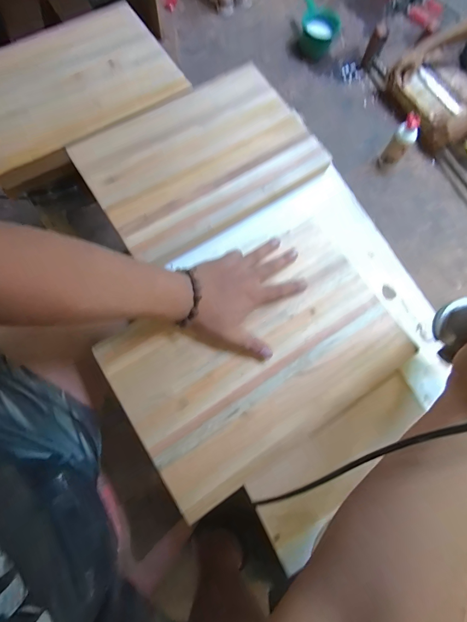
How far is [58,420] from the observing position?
421mm

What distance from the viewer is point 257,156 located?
0.544m

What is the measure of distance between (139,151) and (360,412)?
54.6cm

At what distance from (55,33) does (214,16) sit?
1116 mm

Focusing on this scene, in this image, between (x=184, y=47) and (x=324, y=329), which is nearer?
(x=324, y=329)

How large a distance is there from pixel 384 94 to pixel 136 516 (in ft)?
5.810

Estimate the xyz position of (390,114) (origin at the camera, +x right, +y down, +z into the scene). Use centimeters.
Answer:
(63.8, -80.1, 128.4)

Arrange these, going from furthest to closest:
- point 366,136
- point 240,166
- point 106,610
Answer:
point 366,136 > point 240,166 > point 106,610

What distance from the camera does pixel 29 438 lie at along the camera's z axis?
392mm

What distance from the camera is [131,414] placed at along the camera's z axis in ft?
1.300

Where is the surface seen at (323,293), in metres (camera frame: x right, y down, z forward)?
(0.132, -0.025, 0.462)

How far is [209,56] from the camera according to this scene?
1373 mm

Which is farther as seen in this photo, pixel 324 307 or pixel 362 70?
pixel 362 70

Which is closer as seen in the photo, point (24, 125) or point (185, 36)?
point (24, 125)

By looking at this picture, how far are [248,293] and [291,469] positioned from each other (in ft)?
0.810

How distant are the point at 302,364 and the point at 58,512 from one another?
34.2cm

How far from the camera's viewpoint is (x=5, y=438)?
0.382 m

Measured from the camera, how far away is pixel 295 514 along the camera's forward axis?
416 mm

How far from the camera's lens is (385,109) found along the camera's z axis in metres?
1.298

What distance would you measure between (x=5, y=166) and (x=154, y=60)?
34.1 cm

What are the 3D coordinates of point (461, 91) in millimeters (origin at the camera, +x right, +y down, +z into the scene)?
(908, -873, 1253)

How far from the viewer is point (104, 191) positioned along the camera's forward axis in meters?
0.510

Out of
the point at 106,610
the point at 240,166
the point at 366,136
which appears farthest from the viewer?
the point at 366,136
